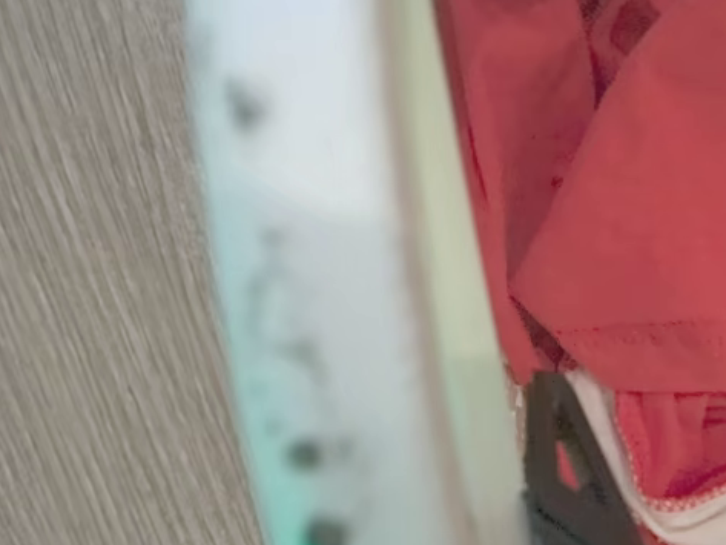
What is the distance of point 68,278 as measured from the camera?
223mm

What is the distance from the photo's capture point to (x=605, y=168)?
0.133m

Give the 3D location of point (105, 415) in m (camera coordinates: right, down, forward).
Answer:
(-0.072, 0.041, 0.231)

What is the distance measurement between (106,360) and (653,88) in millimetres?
168

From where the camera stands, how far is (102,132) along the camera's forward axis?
215 mm

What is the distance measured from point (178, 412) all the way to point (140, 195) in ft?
0.205

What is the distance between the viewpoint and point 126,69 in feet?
0.698

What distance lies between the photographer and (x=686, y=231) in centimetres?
13.1

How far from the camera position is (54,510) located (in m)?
0.237

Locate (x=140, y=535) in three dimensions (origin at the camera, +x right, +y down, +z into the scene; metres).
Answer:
(-0.065, 0.079, 0.239)

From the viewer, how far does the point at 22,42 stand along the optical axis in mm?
211

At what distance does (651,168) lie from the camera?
13.0 cm

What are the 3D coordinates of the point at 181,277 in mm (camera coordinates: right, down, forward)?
(-49, 1, 223)

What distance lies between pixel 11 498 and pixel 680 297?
199 millimetres

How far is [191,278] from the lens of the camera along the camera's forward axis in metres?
0.223
